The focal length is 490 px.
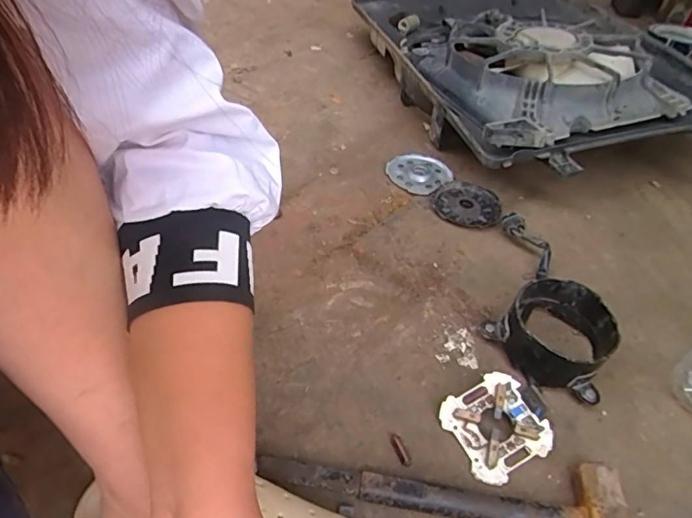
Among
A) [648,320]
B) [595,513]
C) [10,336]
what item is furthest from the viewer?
[648,320]

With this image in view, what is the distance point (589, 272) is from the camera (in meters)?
0.653

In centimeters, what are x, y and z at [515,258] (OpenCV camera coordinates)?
(23.5, -0.1, 67.9)

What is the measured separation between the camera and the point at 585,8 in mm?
1160

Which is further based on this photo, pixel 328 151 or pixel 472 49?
pixel 472 49

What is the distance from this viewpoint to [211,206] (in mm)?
265

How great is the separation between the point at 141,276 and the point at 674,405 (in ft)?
1.808

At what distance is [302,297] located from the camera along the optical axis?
0.616 meters

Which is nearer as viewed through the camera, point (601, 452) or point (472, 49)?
point (601, 452)

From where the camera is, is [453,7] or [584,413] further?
[453,7]

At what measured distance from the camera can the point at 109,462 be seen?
0.314m

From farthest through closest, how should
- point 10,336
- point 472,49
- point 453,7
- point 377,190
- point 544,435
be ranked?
point 453,7 > point 472,49 > point 377,190 > point 544,435 > point 10,336

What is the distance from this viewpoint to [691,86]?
89.1 centimetres

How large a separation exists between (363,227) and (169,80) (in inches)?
19.31

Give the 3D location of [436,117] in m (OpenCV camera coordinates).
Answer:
(0.157, -0.246, 0.852)

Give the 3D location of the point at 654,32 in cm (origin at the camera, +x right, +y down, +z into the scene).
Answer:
(65.0, -47.8, 103.2)

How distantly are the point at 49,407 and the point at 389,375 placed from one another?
0.336 meters

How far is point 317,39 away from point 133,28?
3.470ft

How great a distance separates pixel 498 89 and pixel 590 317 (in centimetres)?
42.2

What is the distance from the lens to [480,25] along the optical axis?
954 millimetres

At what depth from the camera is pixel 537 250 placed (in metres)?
0.670

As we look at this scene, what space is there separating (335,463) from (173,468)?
26.8 centimetres

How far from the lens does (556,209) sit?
77.0 cm
